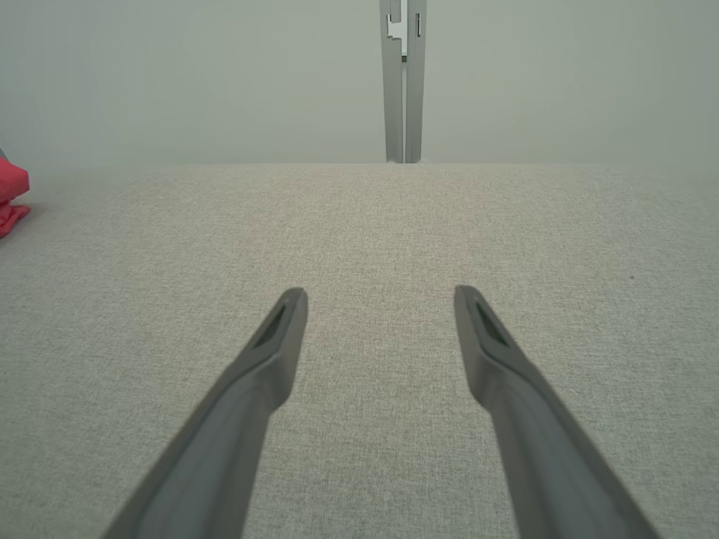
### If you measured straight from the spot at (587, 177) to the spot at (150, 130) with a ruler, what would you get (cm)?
86.1 centimetres

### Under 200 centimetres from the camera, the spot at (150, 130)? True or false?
true

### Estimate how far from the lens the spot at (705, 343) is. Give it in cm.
23.9 centimetres

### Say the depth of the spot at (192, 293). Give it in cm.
30.7 centimetres

